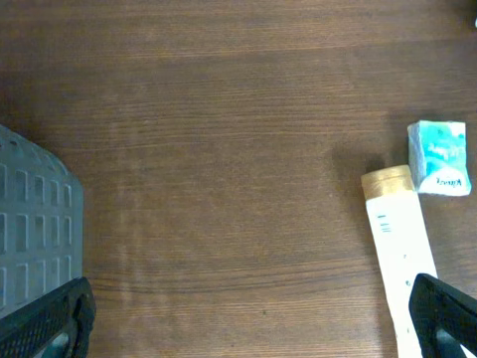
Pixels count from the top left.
Q: How far must the arm move sideways so the gripper is aligned with the grey perforated basket near (x=9, y=192)? Tell me briefly.
A: 17 centimetres to the left.
Q: Going 20 centimetres along the direction the fingers point: short of the grey perforated basket near (x=9, y=192) still? (Y/N)
A: N
